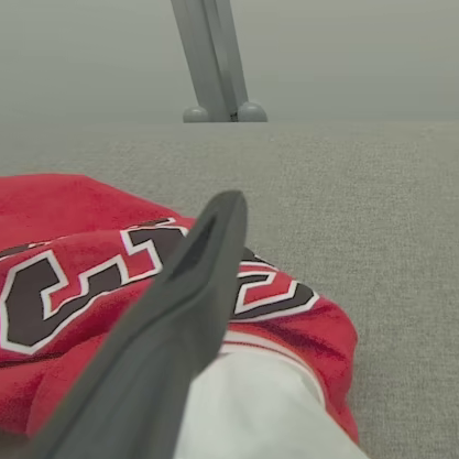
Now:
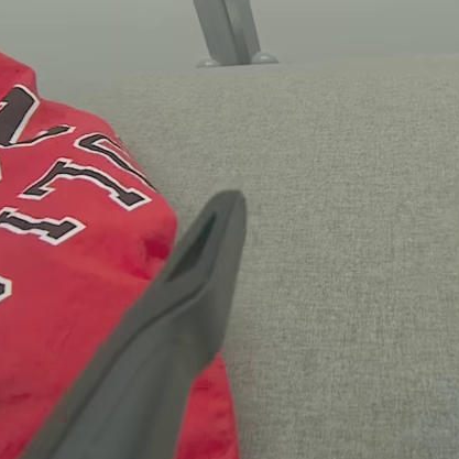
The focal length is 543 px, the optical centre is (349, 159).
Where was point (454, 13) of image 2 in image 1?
[437, 74]
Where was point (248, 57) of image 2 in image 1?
[235, 106]
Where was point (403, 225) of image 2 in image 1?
[378, 305]
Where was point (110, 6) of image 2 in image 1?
[101, 51]
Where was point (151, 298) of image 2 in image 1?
on the gripper
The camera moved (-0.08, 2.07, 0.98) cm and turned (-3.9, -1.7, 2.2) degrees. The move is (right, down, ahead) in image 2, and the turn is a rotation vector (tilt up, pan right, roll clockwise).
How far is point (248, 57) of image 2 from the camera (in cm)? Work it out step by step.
In image 1: (235, 106)
Lens distortion: small
With the camera's turn undone = (235, 106) rotated by (3.9, 1.7, -2.2) degrees = (248, 73)
Shift in y = 73 - 57 = 16 px
Pixels from centre = 73 - 159 = -86 px
Depth = (focal length * move down - pixels from centre * move ahead) / shift = (543 * 2.07 - (-86) * 0.98) / 16 = (1124.01 - (-84.28)) / 16 = 1208.29 / 16 = 75.5 cm
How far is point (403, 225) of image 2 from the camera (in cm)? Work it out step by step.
In image 1: (378, 305)
Lens distortion: small
With the camera's turn undone = (378, 305) rotated by (3.9, 1.7, -2.2) degrees = (398, 265)
Shift in y = 265 - 225 = 40 px
Pixels from centre = 265 - 159 = 106 px
Depth = (focal length * move down - pixels from centre * move ahead) / shift = (543 * 2.07 - 106 * 0.98) / 40 = (1124.01 - 103.88) / 40 = 1020.13 / 40 = 25.5 cm
